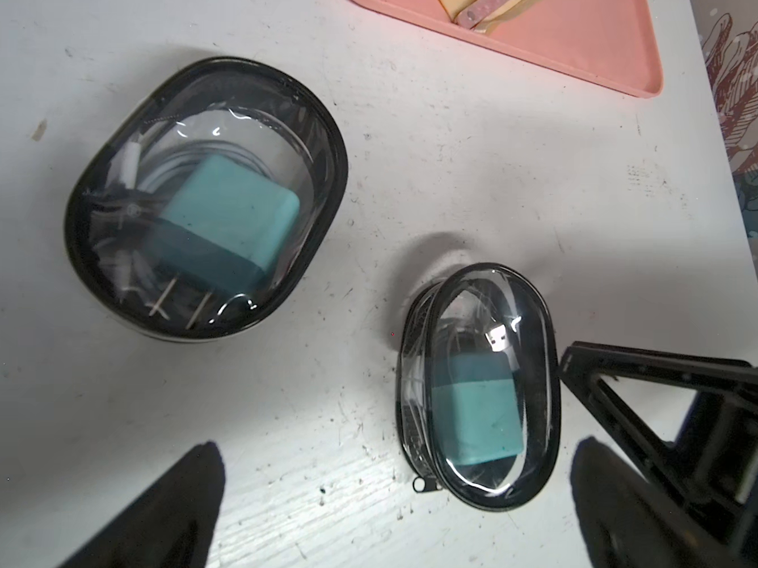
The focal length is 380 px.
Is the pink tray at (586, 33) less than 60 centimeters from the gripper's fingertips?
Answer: Yes.
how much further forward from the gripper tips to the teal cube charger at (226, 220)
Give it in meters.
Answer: 0.063 meters.
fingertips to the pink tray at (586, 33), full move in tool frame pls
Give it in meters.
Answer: Right: 0.176 meters / up: 0.091 meters / forward: 0.337 meters.
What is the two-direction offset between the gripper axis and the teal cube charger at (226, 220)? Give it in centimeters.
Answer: Left: 6.1 centimeters / up: 3.4 centimeters.
